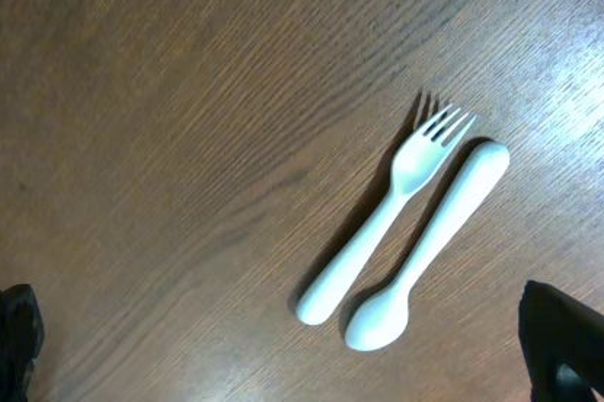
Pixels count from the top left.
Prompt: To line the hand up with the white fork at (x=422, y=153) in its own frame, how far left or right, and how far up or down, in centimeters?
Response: right: 8cm; down: 4cm

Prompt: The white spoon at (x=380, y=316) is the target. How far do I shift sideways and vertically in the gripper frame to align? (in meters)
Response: right: 0.07m; down: 0.15m

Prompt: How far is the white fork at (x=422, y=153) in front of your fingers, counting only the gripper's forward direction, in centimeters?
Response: 16cm

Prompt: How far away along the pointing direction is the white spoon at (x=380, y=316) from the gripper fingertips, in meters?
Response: 0.15m

